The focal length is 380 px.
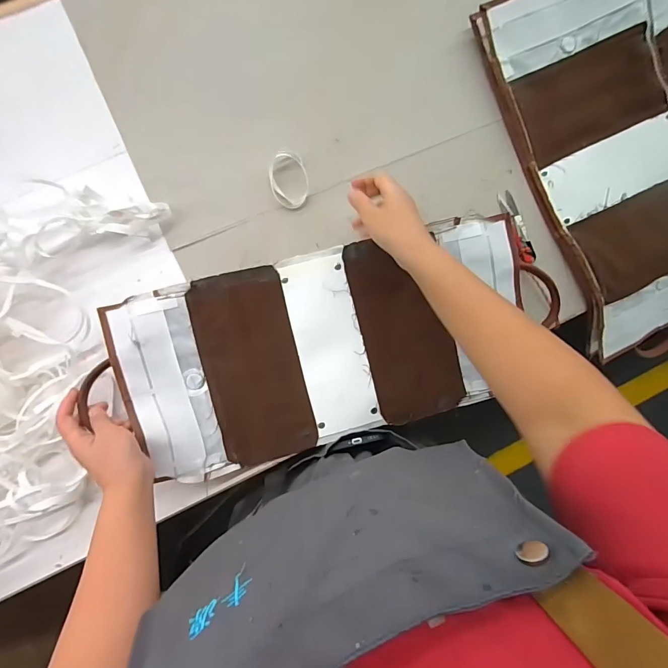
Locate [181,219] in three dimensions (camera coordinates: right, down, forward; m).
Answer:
(-0.205, -0.153, 0.511)

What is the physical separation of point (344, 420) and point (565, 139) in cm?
49.2

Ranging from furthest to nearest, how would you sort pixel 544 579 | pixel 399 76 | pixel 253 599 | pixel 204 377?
pixel 399 76 → pixel 204 377 → pixel 253 599 → pixel 544 579

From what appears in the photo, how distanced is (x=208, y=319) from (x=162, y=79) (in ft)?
1.098

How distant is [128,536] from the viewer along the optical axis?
0.361 metres

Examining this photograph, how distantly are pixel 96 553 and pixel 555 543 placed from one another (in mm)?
370

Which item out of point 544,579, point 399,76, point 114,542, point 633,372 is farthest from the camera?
point 633,372

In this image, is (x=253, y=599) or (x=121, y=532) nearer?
(x=253, y=599)

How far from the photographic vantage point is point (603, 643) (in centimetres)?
14.8

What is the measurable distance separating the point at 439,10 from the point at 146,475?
26.93 inches

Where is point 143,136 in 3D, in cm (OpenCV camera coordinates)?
(-25.5, -26.4, 50.9)

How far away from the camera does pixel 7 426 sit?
1.559ft

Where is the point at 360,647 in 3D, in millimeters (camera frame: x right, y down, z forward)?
(10, 120, 146)

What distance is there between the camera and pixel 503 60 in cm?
50.7

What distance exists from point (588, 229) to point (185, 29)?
61.4 cm

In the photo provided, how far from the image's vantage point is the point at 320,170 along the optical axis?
503 mm

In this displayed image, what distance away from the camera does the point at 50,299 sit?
507 millimetres

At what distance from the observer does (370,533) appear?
20.7cm

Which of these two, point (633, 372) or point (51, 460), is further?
point (633, 372)

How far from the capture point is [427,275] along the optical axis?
37.4 cm

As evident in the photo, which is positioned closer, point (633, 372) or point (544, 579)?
point (544, 579)

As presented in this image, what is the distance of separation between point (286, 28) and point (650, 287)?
0.640 m

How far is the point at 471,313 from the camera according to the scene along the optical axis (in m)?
0.354
